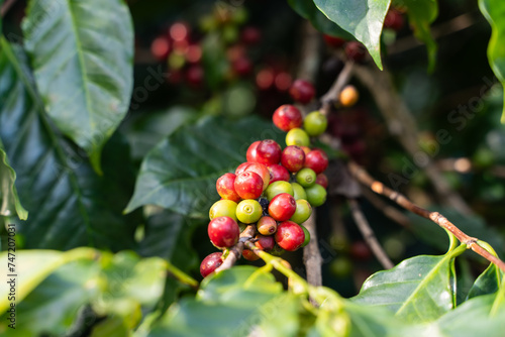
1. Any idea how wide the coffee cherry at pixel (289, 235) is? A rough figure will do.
I'd put it at 13 mm.
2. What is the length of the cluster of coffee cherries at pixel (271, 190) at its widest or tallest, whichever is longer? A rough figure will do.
Best guess, 85 mm.
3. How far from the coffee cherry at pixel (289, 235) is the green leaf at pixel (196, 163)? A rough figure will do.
Roughly 94 mm in a straight line.
